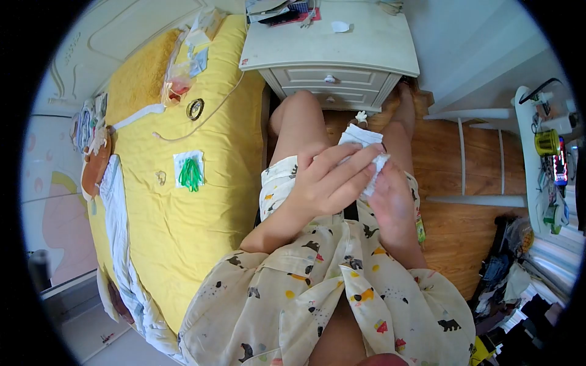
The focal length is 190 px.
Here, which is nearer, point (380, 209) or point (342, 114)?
point (380, 209)

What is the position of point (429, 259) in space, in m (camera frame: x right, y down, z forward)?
(0.717, 0.403, 0.872)

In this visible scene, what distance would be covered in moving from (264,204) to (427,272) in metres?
0.408

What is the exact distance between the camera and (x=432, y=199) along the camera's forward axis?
2.873 ft

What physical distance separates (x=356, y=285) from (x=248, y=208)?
506mm

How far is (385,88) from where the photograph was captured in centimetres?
57.6

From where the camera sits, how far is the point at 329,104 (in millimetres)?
752

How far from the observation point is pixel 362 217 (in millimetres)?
380

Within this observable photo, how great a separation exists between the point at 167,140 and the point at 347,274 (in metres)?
0.683

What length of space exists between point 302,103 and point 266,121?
31.8cm

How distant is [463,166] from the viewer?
572 millimetres

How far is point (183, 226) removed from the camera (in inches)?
20.78

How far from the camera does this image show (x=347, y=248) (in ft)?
0.882

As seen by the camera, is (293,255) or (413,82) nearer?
(293,255)

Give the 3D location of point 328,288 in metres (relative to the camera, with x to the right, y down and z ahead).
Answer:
(0.027, 0.120, 0.208)

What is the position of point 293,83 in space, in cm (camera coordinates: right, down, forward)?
(-5.2, -40.5, 62.6)

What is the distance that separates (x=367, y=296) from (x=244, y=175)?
538mm

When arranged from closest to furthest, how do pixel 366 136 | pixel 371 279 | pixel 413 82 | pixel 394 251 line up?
pixel 366 136, pixel 371 279, pixel 394 251, pixel 413 82

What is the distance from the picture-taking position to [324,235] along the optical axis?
0.321 metres

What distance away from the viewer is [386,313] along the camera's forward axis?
17.4 centimetres

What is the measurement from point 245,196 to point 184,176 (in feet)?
0.734

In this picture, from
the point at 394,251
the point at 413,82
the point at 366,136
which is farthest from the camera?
the point at 413,82
